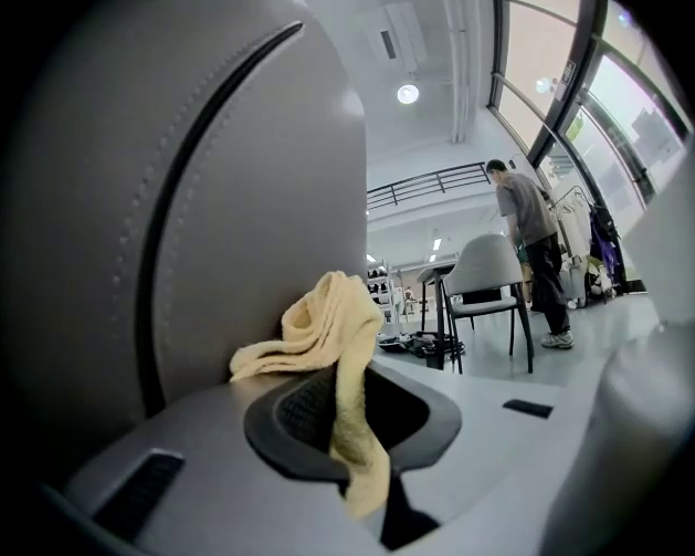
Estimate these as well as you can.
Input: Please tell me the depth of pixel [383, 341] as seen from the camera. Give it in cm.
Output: 188
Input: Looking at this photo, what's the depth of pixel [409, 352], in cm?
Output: 160
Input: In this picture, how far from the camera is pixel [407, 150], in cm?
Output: 442
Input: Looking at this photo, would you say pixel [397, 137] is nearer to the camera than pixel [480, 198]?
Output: nope
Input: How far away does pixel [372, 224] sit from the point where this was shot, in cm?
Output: 444
